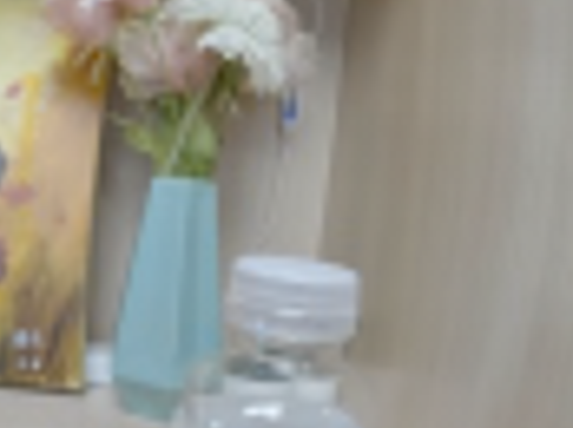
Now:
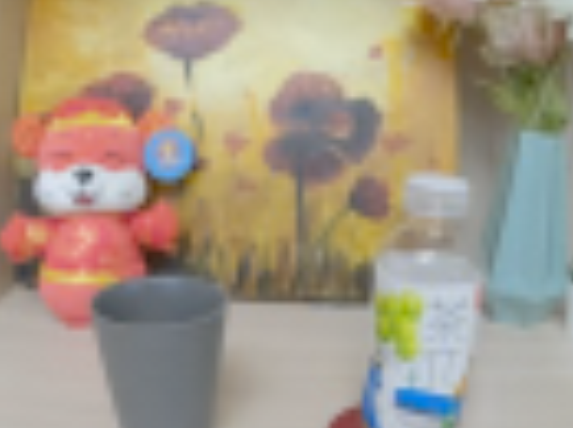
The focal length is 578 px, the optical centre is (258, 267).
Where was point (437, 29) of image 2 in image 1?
[78, 60]
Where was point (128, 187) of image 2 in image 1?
out of view
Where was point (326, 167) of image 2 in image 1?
out of view
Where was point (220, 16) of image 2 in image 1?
out of view
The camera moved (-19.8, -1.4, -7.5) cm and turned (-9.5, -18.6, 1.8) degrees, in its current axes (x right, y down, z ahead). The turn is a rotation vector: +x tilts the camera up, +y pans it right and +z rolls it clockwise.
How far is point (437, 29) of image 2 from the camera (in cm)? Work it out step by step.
In image 1: (78, 60)
Lens distortion: too large to triangulate
Estimated depth ≈ 56.5 cm
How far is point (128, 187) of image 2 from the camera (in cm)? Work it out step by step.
In image 1: out of view, so can't triangulate
Estimated depth ≈ 53.9 cm
